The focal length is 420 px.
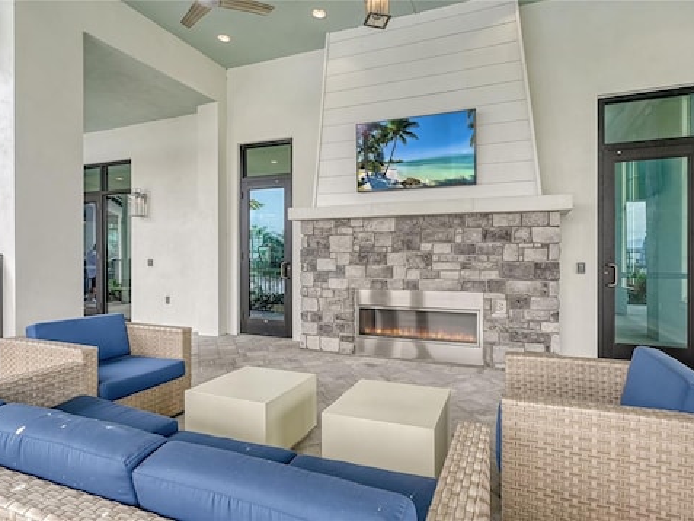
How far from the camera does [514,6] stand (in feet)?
14.2

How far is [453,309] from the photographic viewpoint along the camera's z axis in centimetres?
443

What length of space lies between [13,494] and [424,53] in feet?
16.3

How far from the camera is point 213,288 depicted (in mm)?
5976

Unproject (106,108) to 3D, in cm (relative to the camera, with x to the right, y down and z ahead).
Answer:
(-348, -220, 612)

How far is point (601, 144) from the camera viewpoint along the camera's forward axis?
13.9ft

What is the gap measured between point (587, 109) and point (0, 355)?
5.39m

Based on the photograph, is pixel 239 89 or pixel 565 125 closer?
pixel 565 125

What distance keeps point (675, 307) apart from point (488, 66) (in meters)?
3.10

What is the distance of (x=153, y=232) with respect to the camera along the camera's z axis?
6.63m

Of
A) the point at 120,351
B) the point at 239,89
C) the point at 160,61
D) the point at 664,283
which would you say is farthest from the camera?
the point at 239,89

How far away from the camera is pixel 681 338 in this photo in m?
4.05

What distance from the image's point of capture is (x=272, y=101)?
5.82 metres

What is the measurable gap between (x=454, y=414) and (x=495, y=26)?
392cm

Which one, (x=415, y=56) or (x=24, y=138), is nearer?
(x=24, y=138)

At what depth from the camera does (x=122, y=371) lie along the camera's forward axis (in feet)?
8.97

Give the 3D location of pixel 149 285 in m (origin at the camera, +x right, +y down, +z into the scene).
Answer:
(-3.12, 0.40, 6.64)

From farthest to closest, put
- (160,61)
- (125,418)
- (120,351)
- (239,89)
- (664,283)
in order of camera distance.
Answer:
(239,89)
(160,61)
(664,283)
(120,351)
(125,418)

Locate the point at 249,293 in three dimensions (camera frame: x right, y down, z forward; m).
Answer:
(-1.42, 0.48, 6.10)

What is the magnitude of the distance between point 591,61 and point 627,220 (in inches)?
65.7

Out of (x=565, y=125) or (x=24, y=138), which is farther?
(x=565, y=125)

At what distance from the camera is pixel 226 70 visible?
6.07 metres

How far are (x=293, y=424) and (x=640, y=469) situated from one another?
1702 millimetres
